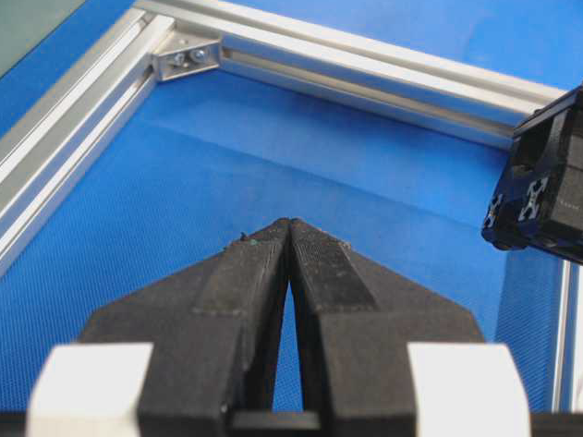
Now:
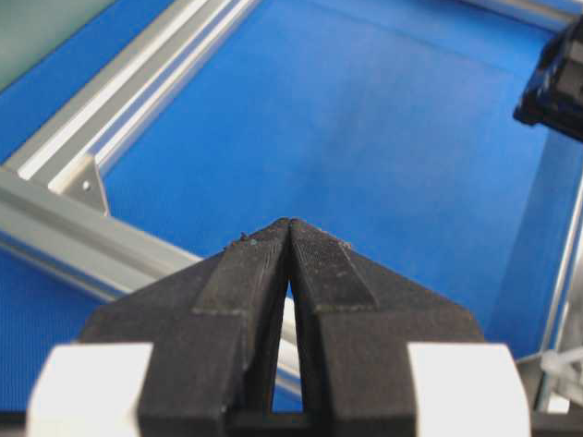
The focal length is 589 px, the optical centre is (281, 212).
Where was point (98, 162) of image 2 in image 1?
out of view
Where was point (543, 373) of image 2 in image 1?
out of view
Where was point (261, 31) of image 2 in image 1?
[110, 186]
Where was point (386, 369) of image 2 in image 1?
on the gripper
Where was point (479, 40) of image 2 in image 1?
[402, 169]
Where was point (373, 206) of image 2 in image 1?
out of view
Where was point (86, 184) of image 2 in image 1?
out of view
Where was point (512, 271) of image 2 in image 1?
out of view
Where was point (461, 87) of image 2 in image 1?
[383, 246]
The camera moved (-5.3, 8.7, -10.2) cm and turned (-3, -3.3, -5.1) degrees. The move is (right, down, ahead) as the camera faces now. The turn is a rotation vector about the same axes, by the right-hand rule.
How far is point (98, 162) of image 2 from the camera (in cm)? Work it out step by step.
Same point in image 1: out of view, so can't triangulate
Depth by eye ≈ 31.8 cm
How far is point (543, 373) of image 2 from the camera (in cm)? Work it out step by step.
Same point in image 1: out of view, so can't triangulate
Depth by eye ≈ 24.4 cm
